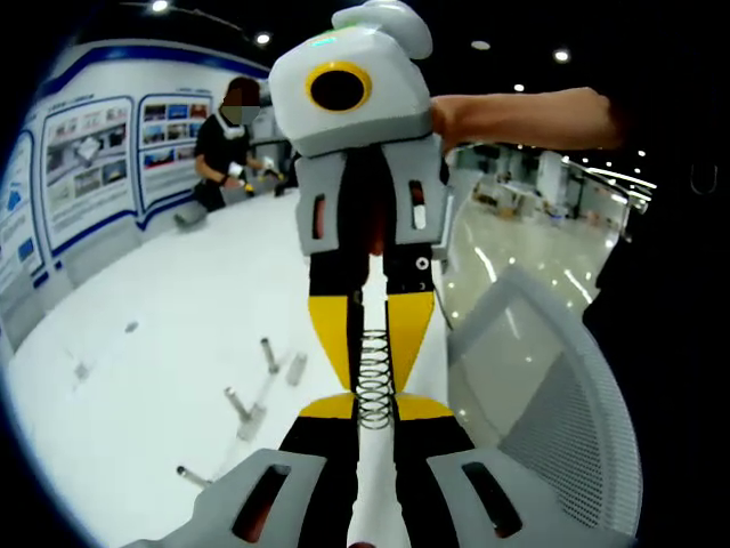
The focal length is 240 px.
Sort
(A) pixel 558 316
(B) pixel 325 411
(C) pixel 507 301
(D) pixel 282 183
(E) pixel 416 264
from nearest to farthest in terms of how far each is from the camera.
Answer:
(B) pixel 325 411
(E) pixel 416 264
(A) pixel 558 316
(C) pixel 507 301
(D) pixel 282 183

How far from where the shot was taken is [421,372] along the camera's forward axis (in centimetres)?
31.5

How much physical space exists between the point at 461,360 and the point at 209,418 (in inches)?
14.61

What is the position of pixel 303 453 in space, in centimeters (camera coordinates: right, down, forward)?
(-1.9, 5.1, 5.6)

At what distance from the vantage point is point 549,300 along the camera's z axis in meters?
0.23

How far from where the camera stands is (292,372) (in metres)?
0.30

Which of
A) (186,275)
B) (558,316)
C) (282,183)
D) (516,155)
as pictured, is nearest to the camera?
(558,316)

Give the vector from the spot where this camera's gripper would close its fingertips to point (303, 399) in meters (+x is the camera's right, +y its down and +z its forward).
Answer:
(-0.084, 0.089, 0.151)

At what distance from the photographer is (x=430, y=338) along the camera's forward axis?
14.86 inches

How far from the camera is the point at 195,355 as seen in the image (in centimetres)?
29.8

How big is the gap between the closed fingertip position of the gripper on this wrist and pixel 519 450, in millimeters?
211

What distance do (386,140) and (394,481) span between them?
0.930ft

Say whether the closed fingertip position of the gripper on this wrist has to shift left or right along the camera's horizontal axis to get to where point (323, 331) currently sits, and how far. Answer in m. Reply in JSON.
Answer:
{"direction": "left", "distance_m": 0.024}

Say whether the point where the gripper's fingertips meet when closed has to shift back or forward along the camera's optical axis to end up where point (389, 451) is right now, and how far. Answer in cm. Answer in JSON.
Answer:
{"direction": "forward", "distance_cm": 9.6}

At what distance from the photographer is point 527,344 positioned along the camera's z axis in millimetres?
251

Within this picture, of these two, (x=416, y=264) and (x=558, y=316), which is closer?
(x=416, y=264)

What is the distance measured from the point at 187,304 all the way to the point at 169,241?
58.1 cm

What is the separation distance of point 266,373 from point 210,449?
137 mm

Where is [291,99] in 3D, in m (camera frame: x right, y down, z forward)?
(-0.033, -0.077, 0.079)

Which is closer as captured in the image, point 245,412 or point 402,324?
point 402,324

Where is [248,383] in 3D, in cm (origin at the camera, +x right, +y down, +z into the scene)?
(-16.2, 13.9, 27.5)

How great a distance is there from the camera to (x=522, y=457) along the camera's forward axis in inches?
6.38

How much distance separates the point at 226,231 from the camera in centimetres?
82.4

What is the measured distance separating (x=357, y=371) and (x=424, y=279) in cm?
5.2

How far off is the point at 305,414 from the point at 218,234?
92.8 cm

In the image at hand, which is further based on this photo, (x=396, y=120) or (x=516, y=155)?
(x=516, y=155)

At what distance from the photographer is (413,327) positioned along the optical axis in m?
0.10
